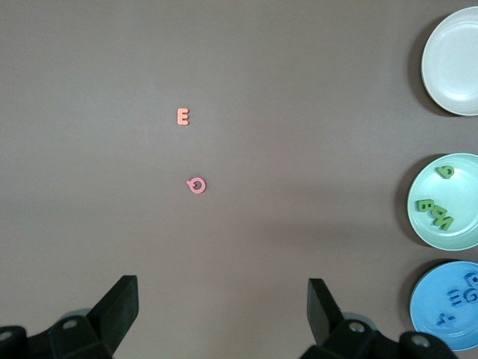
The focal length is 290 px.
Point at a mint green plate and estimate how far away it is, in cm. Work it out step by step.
Pixel: (455, 194)
Endpoints: (442, 156), (442, 249)
Span in pixels = 249 - 156 = 93 px
Real span ≈ 18.9 cm
Distance from the camera = focal length × real span / span in pixels = 290 × 18.9 / 93 = 58.9 cm
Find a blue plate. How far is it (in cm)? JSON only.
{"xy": [444, 302], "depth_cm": 61.8}
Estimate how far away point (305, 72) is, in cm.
56.8
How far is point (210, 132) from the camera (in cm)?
58.2
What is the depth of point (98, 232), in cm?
60.6
